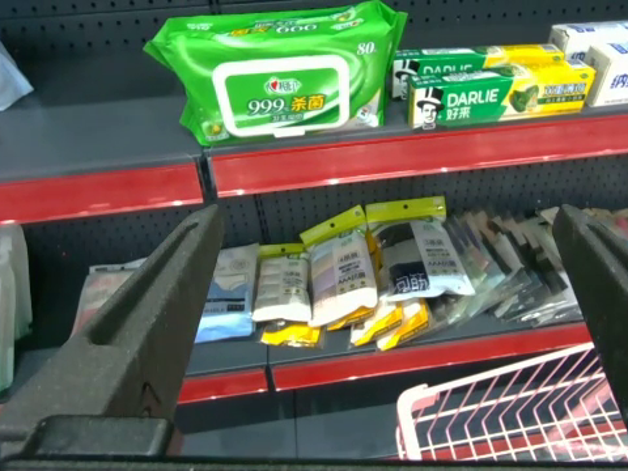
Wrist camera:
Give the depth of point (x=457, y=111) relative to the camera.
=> About 41.5 centimeters
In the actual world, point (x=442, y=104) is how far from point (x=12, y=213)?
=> About 42.5 centimeters
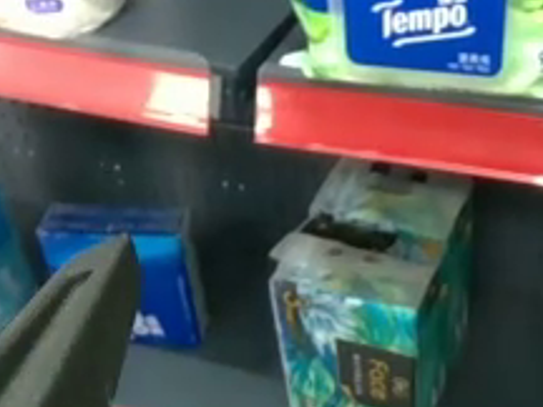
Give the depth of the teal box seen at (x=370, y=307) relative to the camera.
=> About 66.7 centimeters
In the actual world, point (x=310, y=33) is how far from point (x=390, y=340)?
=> About 27.5 centimeters
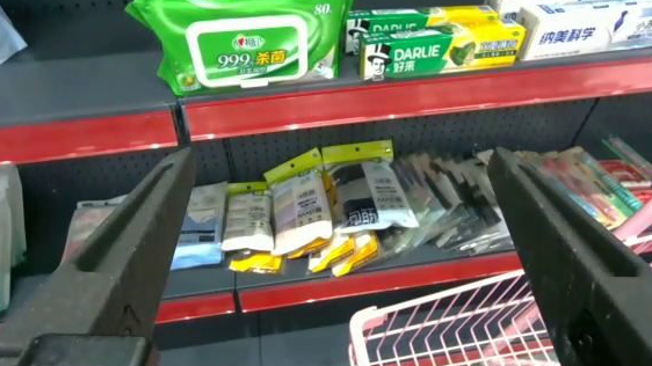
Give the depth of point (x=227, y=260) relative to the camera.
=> About 75.2 centimeters
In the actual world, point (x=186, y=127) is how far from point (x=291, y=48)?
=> About 14.3 centimeters
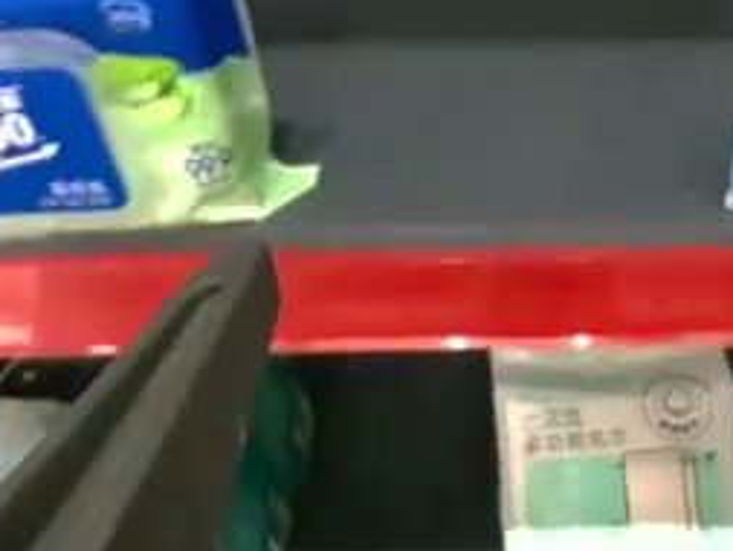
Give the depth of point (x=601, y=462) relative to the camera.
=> About 63.8 centimeters
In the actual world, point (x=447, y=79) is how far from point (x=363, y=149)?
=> About 6.0 centimeters
